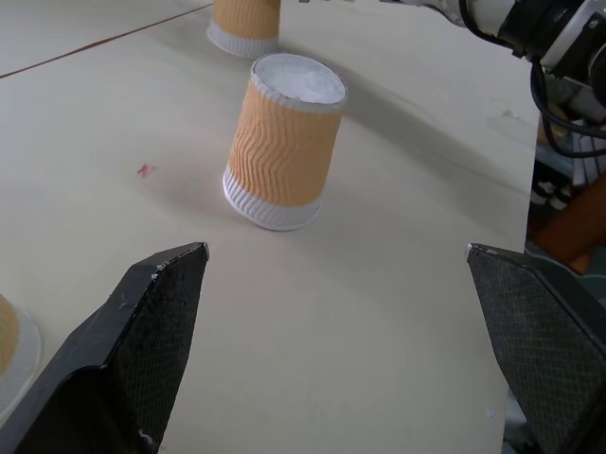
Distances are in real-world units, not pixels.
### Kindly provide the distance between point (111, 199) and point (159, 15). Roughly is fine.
about 25 centimetres

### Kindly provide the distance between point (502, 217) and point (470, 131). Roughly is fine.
about 12 centimetres

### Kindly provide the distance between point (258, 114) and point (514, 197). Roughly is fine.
about 26 centimetres

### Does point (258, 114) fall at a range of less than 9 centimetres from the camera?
no

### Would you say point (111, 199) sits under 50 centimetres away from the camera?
yes

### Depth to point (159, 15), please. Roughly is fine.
about 37 centimetres

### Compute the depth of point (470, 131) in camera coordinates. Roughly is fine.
about 39 centimetres

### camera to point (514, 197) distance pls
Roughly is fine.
about 34 centimetres

